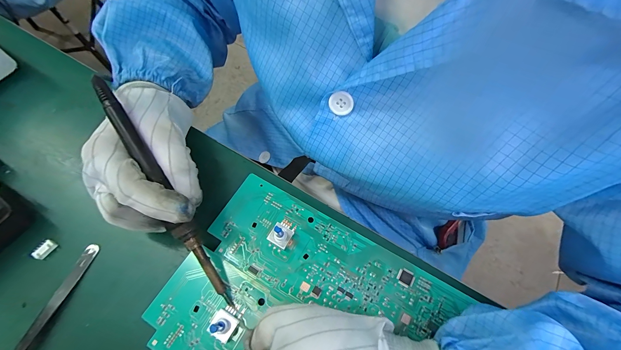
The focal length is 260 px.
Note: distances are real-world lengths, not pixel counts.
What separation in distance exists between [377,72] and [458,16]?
51 millimetres

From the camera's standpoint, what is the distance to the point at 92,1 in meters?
1.154

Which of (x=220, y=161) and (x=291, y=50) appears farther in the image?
(x=220, y=161)

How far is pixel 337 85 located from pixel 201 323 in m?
0.221

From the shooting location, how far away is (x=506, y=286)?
97.7 cm

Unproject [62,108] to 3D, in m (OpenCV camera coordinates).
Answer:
(-0.282, -0.076, 0.302)

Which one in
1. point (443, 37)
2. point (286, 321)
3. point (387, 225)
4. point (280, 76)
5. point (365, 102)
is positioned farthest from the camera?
point (387, 225)

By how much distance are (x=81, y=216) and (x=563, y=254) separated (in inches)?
17.19

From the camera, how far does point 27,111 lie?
292 mm

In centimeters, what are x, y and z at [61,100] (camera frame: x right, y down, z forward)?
(-28.8, -8.7, 30.7)

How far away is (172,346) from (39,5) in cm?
118.0

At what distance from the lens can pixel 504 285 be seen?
38.56 inches

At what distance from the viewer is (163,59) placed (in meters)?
0.254

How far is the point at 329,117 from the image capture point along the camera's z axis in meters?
0.223

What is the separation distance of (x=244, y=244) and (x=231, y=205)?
0.041 metres

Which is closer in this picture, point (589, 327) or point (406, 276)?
point (589, 327)

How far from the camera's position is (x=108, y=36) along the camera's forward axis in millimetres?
242

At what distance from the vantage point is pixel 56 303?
21.6 cm

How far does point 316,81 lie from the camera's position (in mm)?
213

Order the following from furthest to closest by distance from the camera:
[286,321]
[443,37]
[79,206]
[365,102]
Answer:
[79,206], [365,102], [286,321], [443,37]

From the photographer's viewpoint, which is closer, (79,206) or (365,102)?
(365,102)

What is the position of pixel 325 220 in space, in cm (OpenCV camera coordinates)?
(1.4, 4.3, 25.2)

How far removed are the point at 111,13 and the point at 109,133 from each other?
0.413 ft
